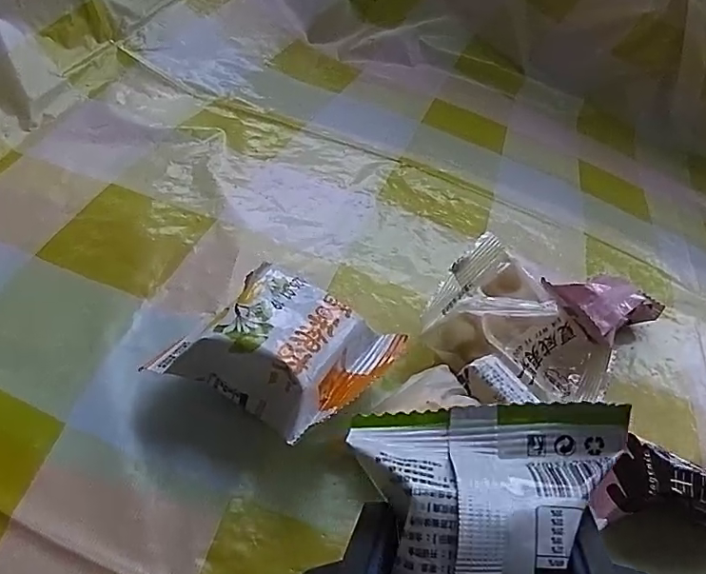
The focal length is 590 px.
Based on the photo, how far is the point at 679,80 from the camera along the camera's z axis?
44.2 centimetres

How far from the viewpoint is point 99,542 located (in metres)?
0.136

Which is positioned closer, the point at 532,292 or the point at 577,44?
the point at 532,292

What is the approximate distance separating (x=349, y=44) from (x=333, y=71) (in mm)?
47

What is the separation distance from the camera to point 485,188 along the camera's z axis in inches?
12.67

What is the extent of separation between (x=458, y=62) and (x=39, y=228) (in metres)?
0.347

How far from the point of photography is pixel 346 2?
1.399 ft

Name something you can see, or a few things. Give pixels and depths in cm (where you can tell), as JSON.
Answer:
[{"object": "clear cracker packet", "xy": [516, 345]}, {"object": "pink wrapper", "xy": [601, 316], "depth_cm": 21.4}, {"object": "checked tablecloth", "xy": [9, 302], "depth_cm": 18.6}, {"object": "dark wrapper", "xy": [673, 487], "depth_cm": 16.1}]

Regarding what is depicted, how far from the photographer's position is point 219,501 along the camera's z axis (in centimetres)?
15.3

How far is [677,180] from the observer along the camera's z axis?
0.438 metres

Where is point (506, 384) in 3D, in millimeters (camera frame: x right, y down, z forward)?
(50, 31, 184)

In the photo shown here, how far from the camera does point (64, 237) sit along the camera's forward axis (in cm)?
21.6

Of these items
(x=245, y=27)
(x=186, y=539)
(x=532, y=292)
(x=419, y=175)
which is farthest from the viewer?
(x=245, y=27)

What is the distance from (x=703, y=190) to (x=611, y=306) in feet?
1.009

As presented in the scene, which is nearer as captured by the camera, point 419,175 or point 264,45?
point 419,175

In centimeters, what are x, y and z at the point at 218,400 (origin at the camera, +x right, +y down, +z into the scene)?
(-4.2, 3.4, 17.7)

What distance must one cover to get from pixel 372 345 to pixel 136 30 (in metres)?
0.272

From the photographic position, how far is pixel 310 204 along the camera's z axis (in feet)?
0.879
